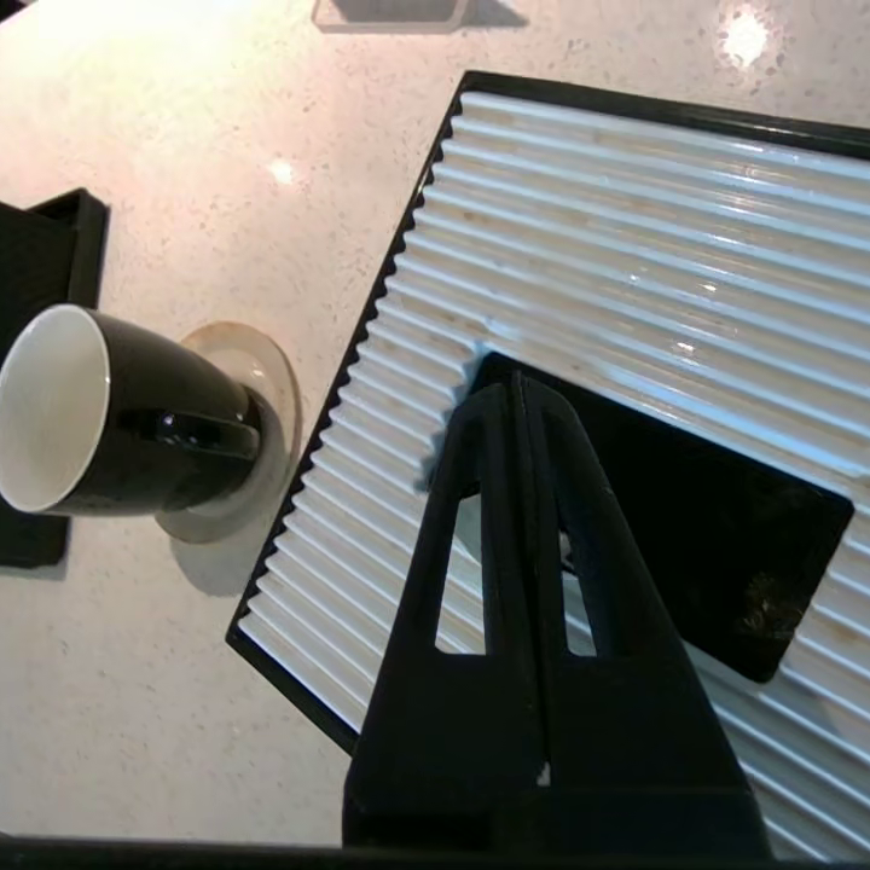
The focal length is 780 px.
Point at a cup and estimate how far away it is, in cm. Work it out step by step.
Position in the image: (125, 436)
Opposite edges: (123, 322), (123, 514)
Apparent size = 514 - 322 = 192 px
True size ≈ 8.4 cm
Depth = focal length × true size / apparent size = 780 × 8.4 / 192 = 34.1 cm
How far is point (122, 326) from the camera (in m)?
0.33
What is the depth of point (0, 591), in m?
0.51
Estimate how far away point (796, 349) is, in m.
0.12
